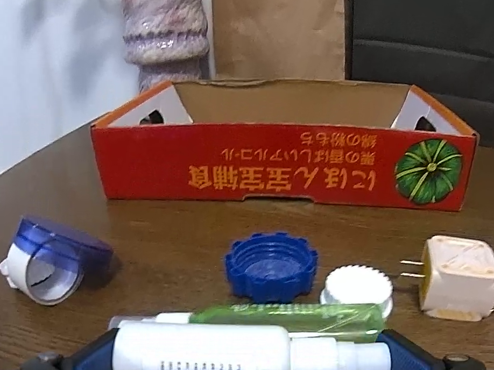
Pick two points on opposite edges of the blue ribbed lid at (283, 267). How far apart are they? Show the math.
Actual size: about 5.3 cm
Edge pixels: (224, 267), (317, 267)
Apparent size = 317 - 224 = 93 px
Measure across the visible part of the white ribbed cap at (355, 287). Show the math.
Actual size: about 3.9 cm
Edge pixels: (325, 280), (392, 297)
Apparent size = sqrt((392 - 325)^2 + (297 - 280)^2) = 69 px
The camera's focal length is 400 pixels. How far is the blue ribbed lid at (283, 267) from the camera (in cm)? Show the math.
Distance from the camera = focal length * actual size / apparent size = 400 * 5.3 / 93 = 22.8 cm
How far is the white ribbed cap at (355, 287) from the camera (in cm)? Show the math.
Distance from the camera = focal length * actual size / apparent size = 400 * 3.9 / 69 = 22.6 cm
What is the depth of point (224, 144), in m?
0.311
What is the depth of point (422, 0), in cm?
41.7
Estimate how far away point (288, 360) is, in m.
0.117
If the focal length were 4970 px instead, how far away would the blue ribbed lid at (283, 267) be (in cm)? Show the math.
Distance from the camera = focal length * actual size / apparent size = 4970 * 5.3 / 93 = 283.2 cm
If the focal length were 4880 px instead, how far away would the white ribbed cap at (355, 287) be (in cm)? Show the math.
Distance from the camera = focal length * actual size / apparent size = 4880 * 3.9 / 69 = 275.8 cm
